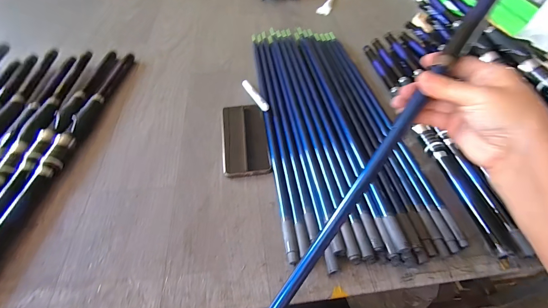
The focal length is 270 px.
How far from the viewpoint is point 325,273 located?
330 millimetres

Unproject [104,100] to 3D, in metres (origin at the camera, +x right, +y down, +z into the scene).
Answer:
(-0.335, -0.106, 0.530)

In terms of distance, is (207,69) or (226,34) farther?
(226,34)

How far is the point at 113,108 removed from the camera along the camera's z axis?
20.75 inches

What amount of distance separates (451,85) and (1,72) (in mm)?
810

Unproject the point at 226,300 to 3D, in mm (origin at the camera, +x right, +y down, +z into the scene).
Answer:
(-54, 168, 310)

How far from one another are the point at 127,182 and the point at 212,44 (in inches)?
17.60

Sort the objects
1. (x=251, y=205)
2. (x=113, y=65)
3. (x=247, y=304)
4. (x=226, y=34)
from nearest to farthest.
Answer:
(x=247, y=304) < (x=251, y=205) < (x=113, y=65) < (x=226, y=34)

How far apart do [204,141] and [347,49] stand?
443 mm

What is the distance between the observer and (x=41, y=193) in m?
0.395

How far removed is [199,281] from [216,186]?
0.139 metres

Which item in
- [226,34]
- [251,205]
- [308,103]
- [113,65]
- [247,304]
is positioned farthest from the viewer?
[226,34]

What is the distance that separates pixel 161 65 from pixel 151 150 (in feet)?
0.897

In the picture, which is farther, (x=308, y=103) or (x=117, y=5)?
(x=117, y=5)

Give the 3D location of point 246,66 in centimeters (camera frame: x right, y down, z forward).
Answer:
(-6.4, -20.4, 63.1)

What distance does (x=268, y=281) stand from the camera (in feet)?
1.063

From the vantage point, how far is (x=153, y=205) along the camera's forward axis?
393mm

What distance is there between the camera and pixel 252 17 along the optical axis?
0.816m

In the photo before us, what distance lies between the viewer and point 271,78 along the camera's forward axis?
1.921 feet

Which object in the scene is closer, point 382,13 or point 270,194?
point 270,194

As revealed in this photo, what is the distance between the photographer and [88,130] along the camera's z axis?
0.480 m

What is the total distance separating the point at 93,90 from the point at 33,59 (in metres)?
0.212

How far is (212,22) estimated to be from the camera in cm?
79.5
